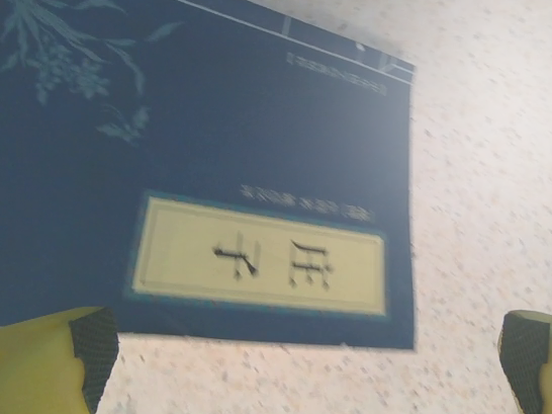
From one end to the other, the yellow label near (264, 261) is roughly four inches.
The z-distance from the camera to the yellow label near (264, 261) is five inches.
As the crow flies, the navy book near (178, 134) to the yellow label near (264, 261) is two inches.
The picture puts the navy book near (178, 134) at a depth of six inches.
